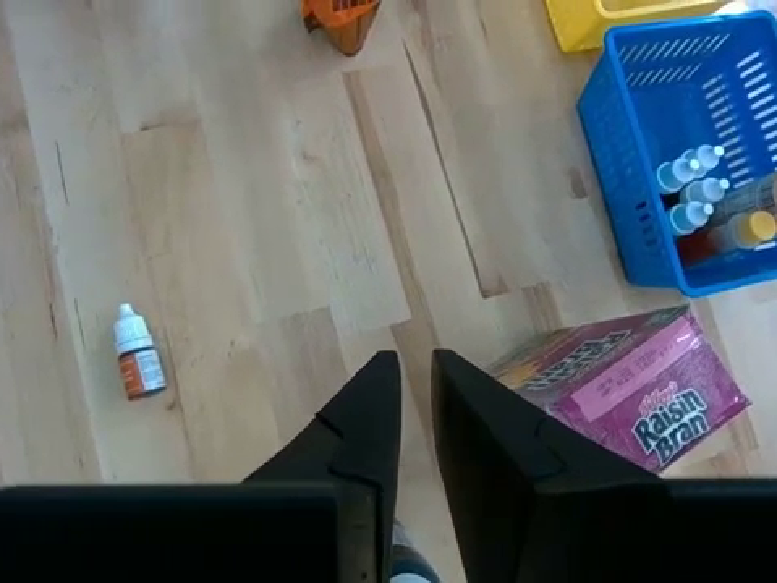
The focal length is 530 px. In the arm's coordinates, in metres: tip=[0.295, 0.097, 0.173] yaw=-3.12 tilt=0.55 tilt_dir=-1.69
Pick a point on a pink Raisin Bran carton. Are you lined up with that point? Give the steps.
Pink Raisin Bran carton: at (627, 389)
Where the gripper would land: (365, 384)
Error right in the image ≈ 0.082 m
Error up in the image ≈ -0.002 m
Image right, in the arm's axes = (cos(yaw), sin(yaw)) = (cos(-3.12), sin(-3.12)) = (-1.000, -0.022)
Image up, in the arm's axes = (-sin(yaw), cos(yaw)) = (0.022, -1.000)
Move = error right · image right + error up · image up = 0.082 · (-1.000, -0.022) + (-0.002) · (0.022, -1.000) = (-0.082, 0.000) m
New position = tip + move = (0.295, 0.097) + (-0.082, 0.000) = (0.213, 0.097) m
Length of the move = √((-0.082)² + 0.000²) = 0.082 m
Lined up (within 0.02 m)? 0.082 ≥ 0.02, so no
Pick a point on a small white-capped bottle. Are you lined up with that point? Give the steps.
Small white-capped bottle: at (138, 355)
Where the gripper would land: (365, 384)
Error right in the image ≈ -0.114 m
Error up in the image ≈ 0.012 m
Image right, in the arm's axes = (cos(yaw), sin(yaw)) = (cos(-3.12), sin(-3.12)) = (-1.000, -0.022)
Image up, in the arm's axes = (-sin(yaw), cos(yaw)) = (0.022, -1.000)
Move = error right · image right + error up · image up = -0.114 · (-1.000, -0.022) + 0.012 · (0.022, -1.000) = (0.114, -0.009) m
New position = tip + move = (0.295, 0.097) + (0.114, -0.009) = (0.409, 0.088) m
Length of the move = √(0.114² + (-0.009)²) = 0.114 m
Lined up (within 0.02 m)? 0.114 ≥ 0.02, so no
